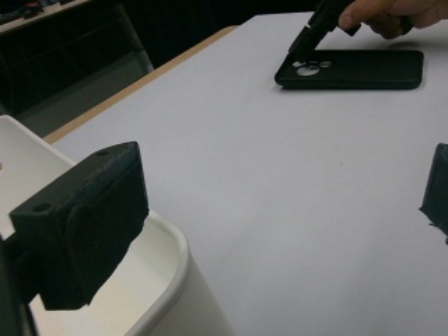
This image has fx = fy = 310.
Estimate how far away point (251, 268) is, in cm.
20.2
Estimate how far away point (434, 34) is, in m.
0.412
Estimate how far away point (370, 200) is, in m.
0.222
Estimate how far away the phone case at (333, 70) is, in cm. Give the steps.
True size ~ 16.7 cm
Edges: (279, 70), (422, 70)
Size in pixels = 422 - 279 = 143 px
Distance = focal length * true size / size in pixels = 310 * 16.7 / 143 = 36.2 cm
